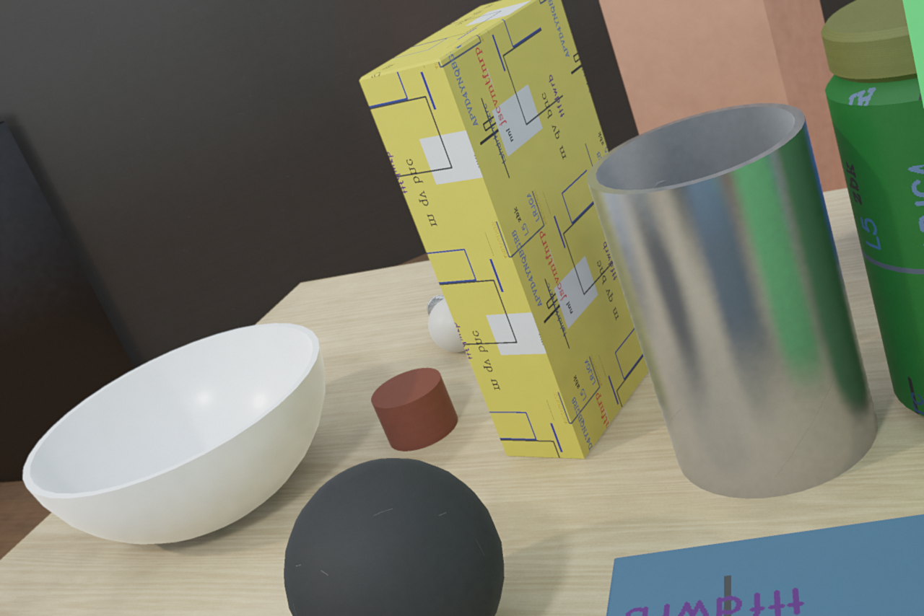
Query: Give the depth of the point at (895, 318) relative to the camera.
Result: Roughly 34.6 cm from the viewpoint.
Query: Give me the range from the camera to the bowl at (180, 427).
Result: Maybe 53.2 cm.
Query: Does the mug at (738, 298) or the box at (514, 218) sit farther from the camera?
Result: That's the box.
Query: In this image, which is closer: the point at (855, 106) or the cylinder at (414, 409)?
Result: The point at (855, 106) is in front.
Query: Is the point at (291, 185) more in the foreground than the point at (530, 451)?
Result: No.
